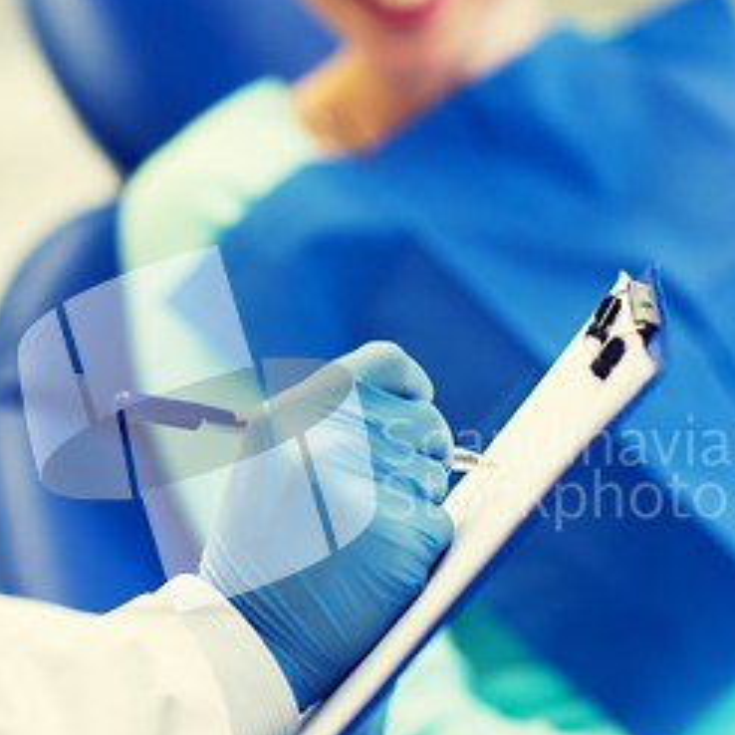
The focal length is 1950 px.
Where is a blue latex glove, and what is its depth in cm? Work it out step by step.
Pixel: (357, 506)
Opposite edges: (300, 706), (389, 345)
Size in pixels = sqrt((389 - 300)^2 + (706 - 345)^2) = 372 px
True size ≈ 12.9 cm
Distance = focal length * true size / size in pixels = 1950 * 12.9 / 372 = 67.6 cm
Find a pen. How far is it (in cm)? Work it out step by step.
Pixel: (231, 422)
Opposite edges: (115, 401), (494, 464)
Size in pixels = sqrt((494 - 115)^2 + (464 - 401)^2) = 384 px
True size ≈ 14.2 cm
Distance = focal length * true size / size in pixels = 1950 * 14.2 / 384 = 72.1 cm
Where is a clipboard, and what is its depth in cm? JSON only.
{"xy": [473, 545], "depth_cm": 65.0}
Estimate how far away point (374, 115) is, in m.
1.099
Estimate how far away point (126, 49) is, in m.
1.108
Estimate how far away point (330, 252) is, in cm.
95.1
